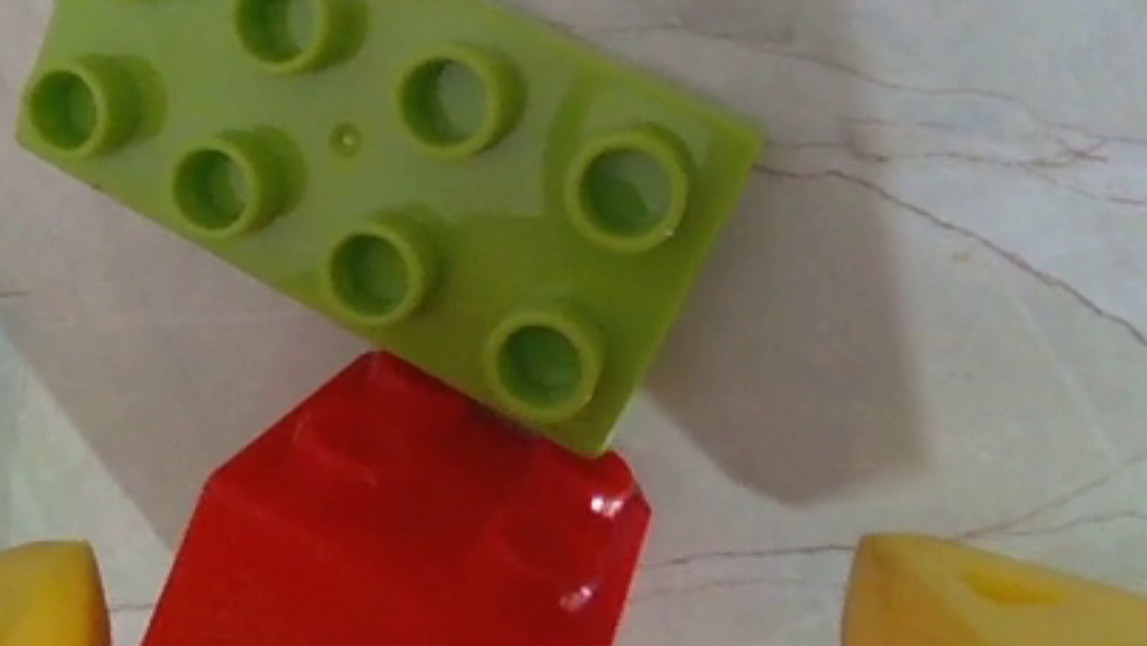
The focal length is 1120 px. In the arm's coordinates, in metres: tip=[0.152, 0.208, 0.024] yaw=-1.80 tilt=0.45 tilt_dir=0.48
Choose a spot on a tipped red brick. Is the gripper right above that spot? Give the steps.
Tipped red brick: pixel (369, 627)
Going straight down, the gripper lands at: (471, 596)
Gap right in the image ≈ -0.004 m
Gap up in the image ≈ 0.004 m
Image right, in the arm's axes = (cos(yaw), sin(yaw)) = (cos(-1.80), sin(-1.80)) = (-0.227, -0.974)
Image up, in the arm's axes = (-sin(yaw), cos(yaw)) = (0.974, -0.227)
Move = gap right × image right + gap up × image up = -0.004 × (-0.227, -0.974) + 0.004 × (0.974, -0.227) = (0.005, 0.003) m
Goal = tip + move = (0.152, 0.208) + (0.005, 0.003) = (0.157, 0.211) m
Length of the move = √(0.005² + 0.003²) = 0.006 m
Lined up (within 0.02 m)? 0.006 < 0.02, so yes
